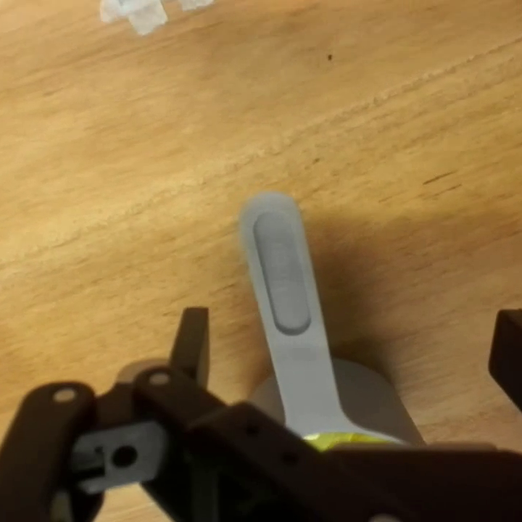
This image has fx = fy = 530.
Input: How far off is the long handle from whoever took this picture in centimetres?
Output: It's 15.9 centimeters away.
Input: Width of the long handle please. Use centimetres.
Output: Looks like 1.9 centimeters.
